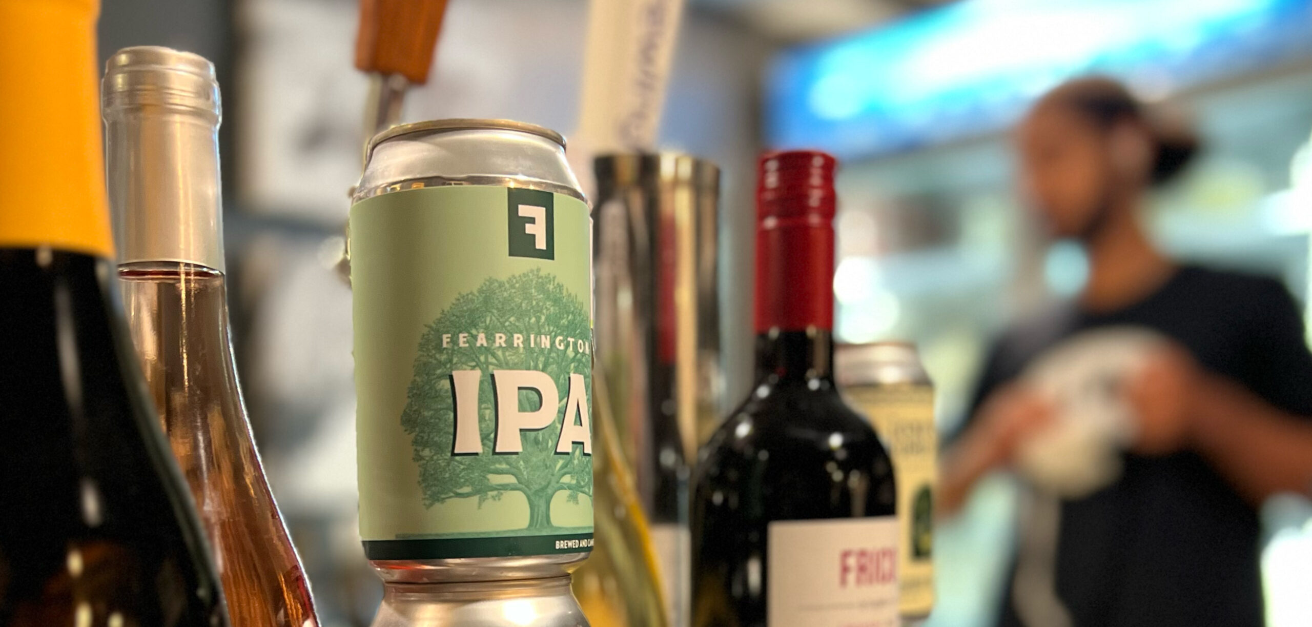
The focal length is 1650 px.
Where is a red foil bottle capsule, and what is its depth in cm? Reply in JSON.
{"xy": [794, 240], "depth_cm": 58.5}
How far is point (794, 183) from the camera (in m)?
0.584
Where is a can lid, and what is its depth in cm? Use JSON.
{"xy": [462, 126], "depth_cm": 45.0}
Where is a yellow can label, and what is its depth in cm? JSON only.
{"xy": [912, 482], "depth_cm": 67.2}
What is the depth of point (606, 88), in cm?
62.9
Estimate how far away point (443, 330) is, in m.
0.445
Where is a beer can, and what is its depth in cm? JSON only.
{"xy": [470, 351], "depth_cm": 44.5}
